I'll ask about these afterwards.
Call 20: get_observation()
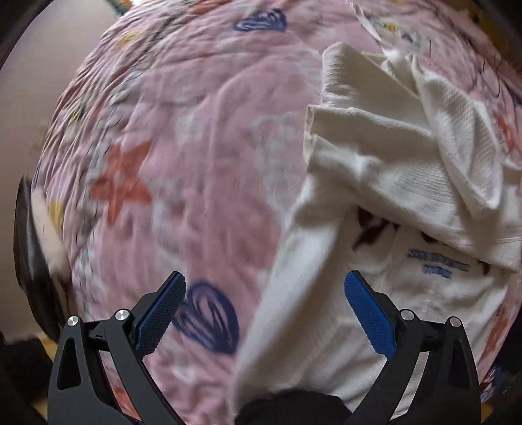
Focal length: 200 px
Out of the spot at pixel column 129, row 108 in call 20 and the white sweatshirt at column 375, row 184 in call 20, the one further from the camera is the spot at pixel column 129, row 108 in call 20.
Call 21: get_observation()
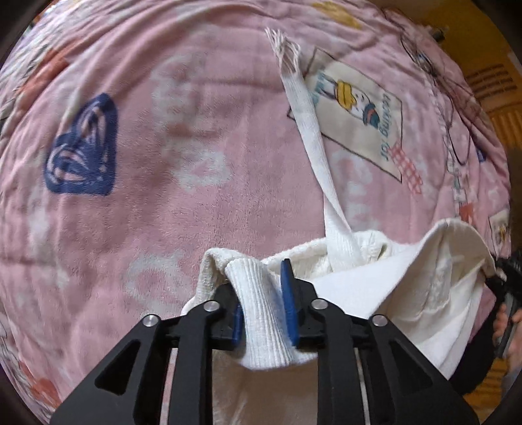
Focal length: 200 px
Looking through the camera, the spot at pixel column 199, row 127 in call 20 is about ten inches away.
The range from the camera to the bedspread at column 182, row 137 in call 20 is ten inches.
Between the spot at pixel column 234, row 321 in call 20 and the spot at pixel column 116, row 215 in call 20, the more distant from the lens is the spot at pixel column 116, row 215 in call 20.
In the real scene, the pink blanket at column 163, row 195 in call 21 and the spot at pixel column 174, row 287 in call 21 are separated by three inches, point to point.
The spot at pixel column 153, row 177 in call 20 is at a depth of ten inches.
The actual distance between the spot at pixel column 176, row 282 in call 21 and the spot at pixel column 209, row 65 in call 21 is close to eight inches.
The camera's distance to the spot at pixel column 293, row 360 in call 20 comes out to nine inches.
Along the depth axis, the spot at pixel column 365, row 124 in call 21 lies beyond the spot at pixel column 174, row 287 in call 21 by three inches.
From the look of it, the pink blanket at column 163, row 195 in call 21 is six inches from the camera.
